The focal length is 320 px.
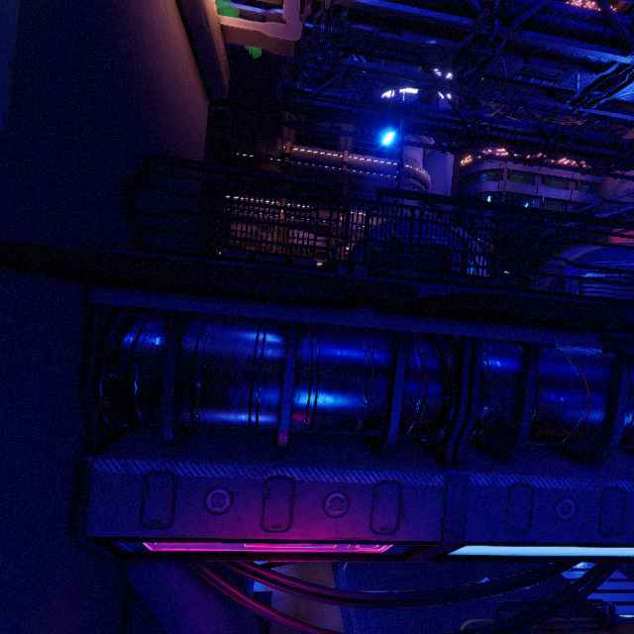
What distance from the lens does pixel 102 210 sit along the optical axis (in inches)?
154

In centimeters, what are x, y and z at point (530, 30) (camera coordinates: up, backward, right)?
(897, -991, 668)

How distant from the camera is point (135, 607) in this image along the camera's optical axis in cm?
577

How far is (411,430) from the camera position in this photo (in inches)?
189

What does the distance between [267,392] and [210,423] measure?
100 cm

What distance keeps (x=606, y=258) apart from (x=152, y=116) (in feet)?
70.1

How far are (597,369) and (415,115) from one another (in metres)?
17.3

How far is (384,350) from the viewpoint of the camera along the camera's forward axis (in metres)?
4.74

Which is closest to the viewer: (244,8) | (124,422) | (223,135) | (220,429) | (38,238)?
(38,238)

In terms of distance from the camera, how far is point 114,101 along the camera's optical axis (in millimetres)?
3961

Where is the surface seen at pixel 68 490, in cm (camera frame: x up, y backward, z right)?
(-206, -376, -294)

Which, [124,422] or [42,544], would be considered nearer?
[42,544]

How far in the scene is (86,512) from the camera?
12.9ft

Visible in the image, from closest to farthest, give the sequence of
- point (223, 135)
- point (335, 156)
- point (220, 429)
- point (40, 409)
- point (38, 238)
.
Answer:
1. point (38, 238)
2. point (40, 409)
3. point (220, 429)
4. point (223, 135)
5. point (335, 156)

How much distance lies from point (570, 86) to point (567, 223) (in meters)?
22.9

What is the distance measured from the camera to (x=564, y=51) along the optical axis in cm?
1038

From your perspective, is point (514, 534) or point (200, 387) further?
point (514, 534)

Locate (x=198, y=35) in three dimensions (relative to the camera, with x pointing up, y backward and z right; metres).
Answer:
(5.59, -6.29, -2.35)

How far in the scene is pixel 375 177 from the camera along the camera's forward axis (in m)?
27.9

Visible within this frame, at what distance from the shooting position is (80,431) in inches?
153

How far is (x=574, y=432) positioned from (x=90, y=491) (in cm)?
693

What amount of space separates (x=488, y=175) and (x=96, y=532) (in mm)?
51358
